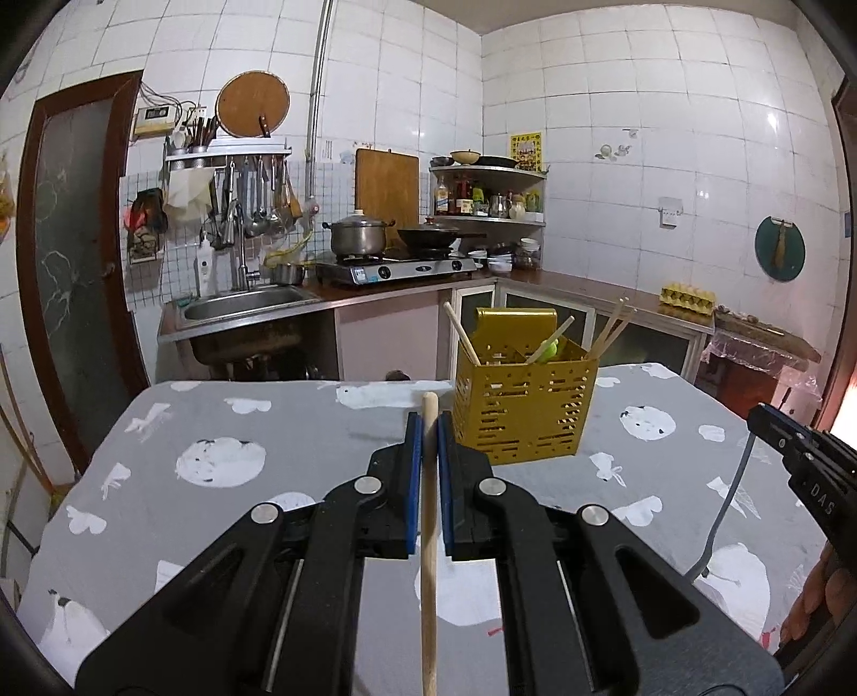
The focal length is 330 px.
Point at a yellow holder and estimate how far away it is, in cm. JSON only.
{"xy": [523, 413], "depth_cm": 34.0}
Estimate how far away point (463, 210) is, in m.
1.904
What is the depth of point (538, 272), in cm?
191.2
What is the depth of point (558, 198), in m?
1.842
